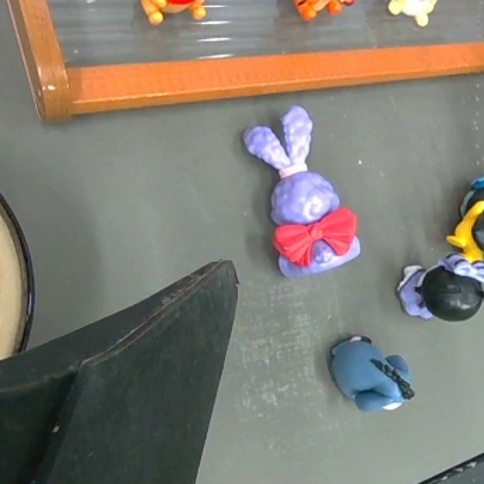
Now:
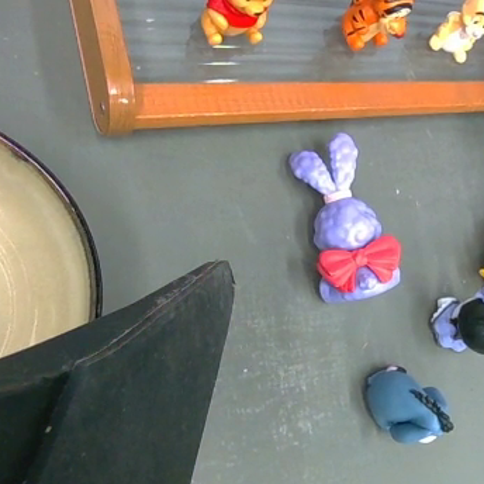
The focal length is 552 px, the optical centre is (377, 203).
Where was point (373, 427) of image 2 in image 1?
[339, 396]
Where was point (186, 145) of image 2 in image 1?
[134, 127]
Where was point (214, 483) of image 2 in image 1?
hidden
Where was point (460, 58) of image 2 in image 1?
[422, 21]
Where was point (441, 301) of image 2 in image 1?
[407, 270]
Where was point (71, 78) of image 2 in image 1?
[9, 65]
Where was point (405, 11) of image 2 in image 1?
out of view
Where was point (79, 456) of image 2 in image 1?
on the gripper
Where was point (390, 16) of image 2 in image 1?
out of view
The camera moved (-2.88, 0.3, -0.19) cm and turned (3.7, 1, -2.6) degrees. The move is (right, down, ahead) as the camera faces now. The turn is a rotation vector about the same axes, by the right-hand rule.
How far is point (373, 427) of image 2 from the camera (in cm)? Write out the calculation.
Same point in image 1: (339, 396)
Lens distortion: small
Without the rotation = (339, 396) rotated by (-3.7, -1, 2.6) degrees = (318, 435)
Parallax in x = 318 - 373 = -55 px
Pixels from centre = 318 - 377 = -59 px
Depth = (focal length × move right - pixels from centre × move ahead) / parallax = (552 × (-2.88) - (-59) × (-0.19)) / (-55) = (-1589.76 - 11.21) / (-55) = -1600.97 / (-55) = 29.1 cm
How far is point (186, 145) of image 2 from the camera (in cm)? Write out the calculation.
Same point in image 1: (134, 127)
Lens distortion: small
Without the rotation = (134, 127) rotated by (-3.7, -1, 2.6) degrees = (127, 151)
Parallax in x = 127 - 186 = -59 px
Pixels from centre = 127 - 377 = -250 px
Depth = (focal length × move right - pixels from centre × move ahead) / parallax = (552 × (-2.88) - (-250) × (-0.19)) / (-59) = (-1589.76 - 47.5) / (-59) = -1637.26 / (-59) = 27.8 cm
